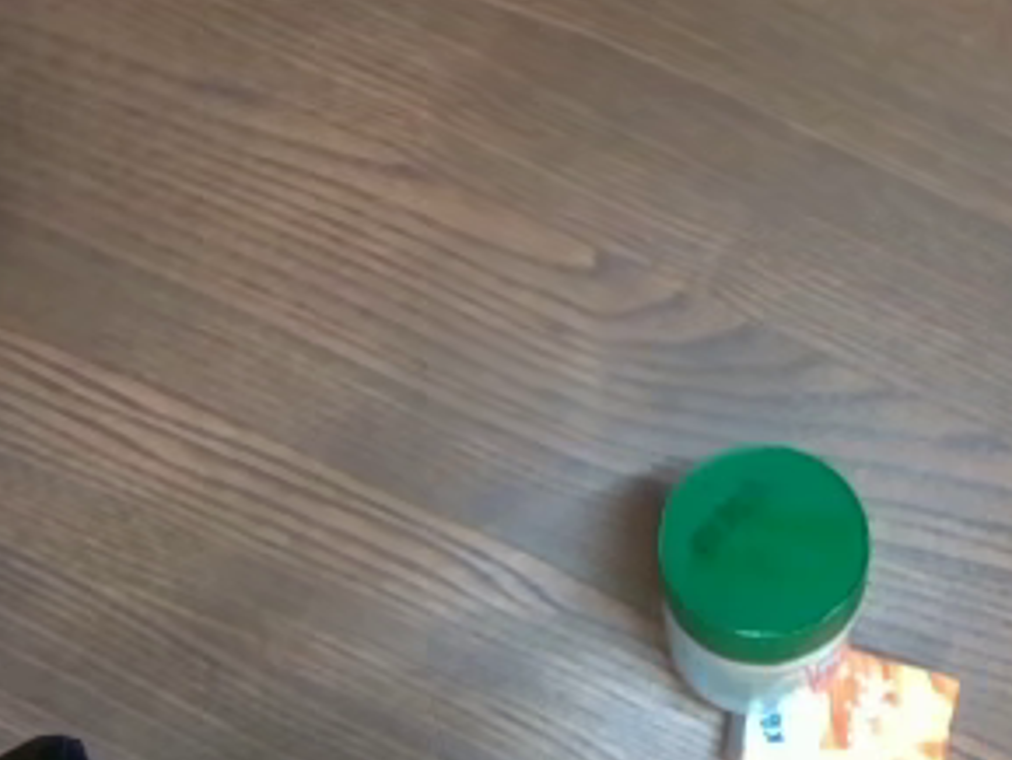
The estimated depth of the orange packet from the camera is 40 cm.
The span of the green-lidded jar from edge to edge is 6 cm.
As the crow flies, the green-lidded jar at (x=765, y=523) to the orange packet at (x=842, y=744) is 10 cm.
